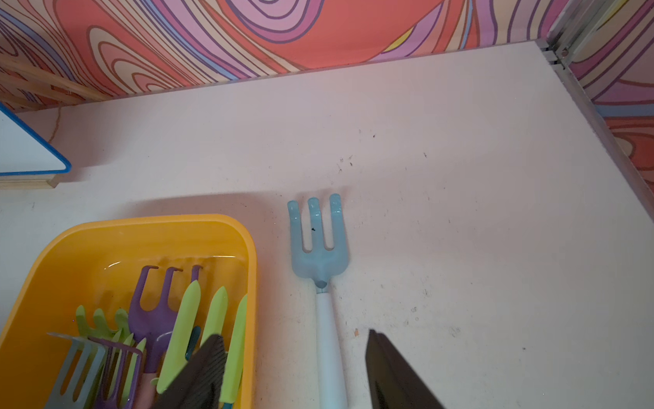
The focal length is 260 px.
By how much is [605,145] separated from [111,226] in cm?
61.5

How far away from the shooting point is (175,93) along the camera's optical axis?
444 millimetres

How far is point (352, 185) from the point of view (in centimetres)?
35.2

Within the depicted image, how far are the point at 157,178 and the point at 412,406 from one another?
41.6cm

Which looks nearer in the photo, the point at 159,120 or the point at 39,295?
the point at 39,295

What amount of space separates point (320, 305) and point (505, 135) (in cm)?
32.8

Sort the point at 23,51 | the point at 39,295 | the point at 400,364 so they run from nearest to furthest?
the point at 400,364 < the point at 39,295 < the point at 23,51

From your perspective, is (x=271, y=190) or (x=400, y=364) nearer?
(x=400, y=364)

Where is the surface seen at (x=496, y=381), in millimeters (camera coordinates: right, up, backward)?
(154, -151, -260)

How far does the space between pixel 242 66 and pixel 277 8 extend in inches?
4.39

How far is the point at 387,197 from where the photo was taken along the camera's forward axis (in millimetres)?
344

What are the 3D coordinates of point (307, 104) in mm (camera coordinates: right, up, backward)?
(-34, 151, -418)

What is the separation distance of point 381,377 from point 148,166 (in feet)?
1.408

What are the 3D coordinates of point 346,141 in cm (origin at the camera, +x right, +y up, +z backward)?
(2.6, 8.7, -38.5)

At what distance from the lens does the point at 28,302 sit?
0.772 feet

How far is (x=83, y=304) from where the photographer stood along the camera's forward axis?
0.286m

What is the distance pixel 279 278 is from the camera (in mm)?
302

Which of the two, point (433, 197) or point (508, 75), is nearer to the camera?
point (433, 197)

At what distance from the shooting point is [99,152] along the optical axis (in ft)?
1.283

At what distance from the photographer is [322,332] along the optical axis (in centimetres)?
27.1

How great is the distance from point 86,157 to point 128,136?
0.073m

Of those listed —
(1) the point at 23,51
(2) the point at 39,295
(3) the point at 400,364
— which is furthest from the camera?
(1) the point at 23,51

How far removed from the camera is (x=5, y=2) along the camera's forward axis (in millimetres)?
340
